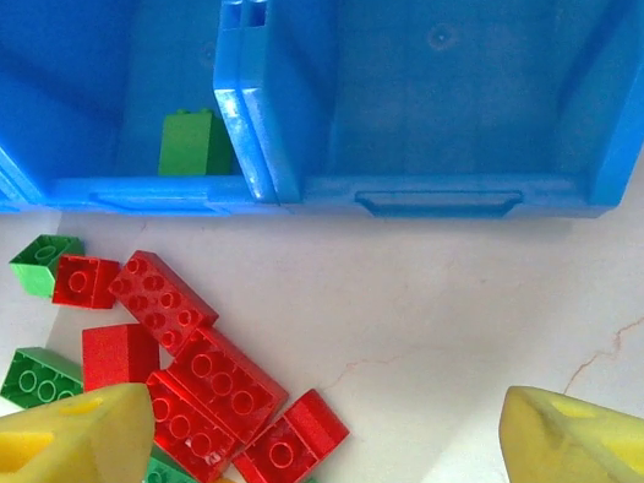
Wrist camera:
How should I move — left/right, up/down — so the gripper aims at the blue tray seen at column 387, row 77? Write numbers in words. right: four centimetres, then up: three centimetres
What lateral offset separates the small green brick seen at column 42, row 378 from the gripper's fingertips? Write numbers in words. left: eighteen centimetres
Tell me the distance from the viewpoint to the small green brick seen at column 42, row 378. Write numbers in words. thirty centimetres
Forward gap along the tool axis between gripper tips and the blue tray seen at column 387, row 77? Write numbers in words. twenty-three centimetres
